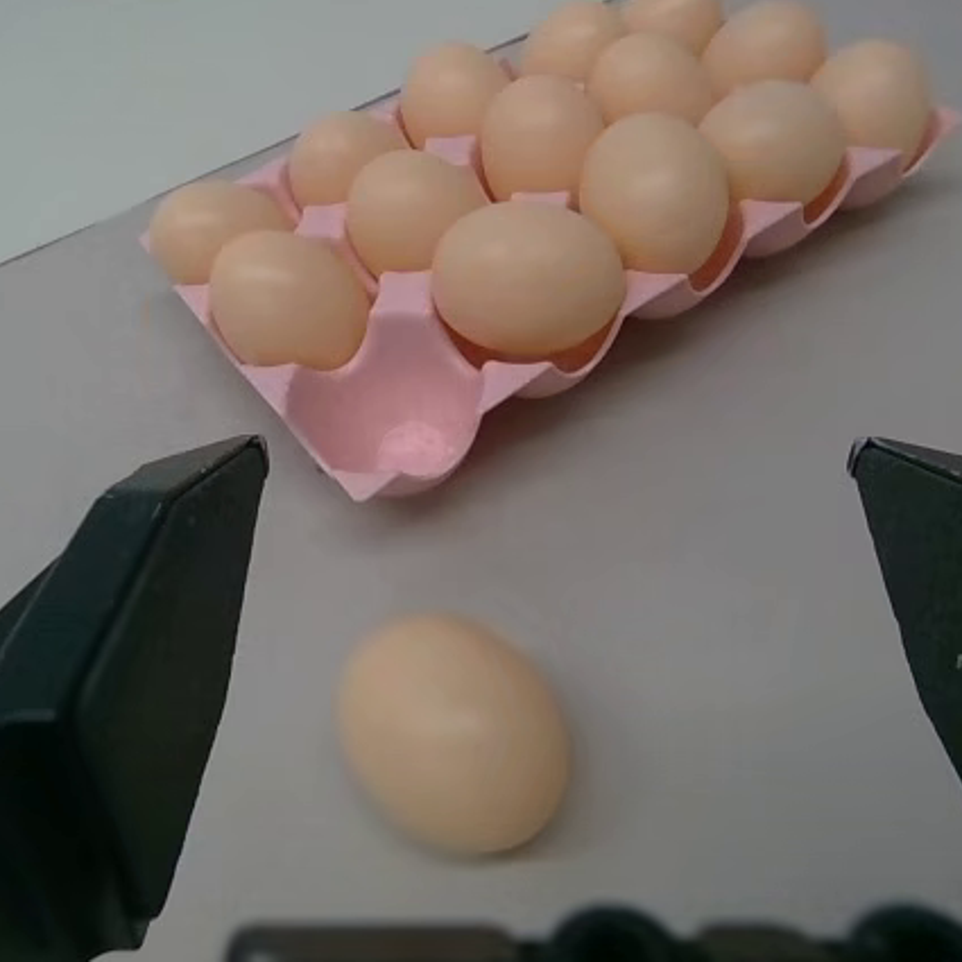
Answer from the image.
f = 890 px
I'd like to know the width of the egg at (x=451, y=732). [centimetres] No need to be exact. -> 4 cm
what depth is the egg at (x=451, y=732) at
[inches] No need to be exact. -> 6 in
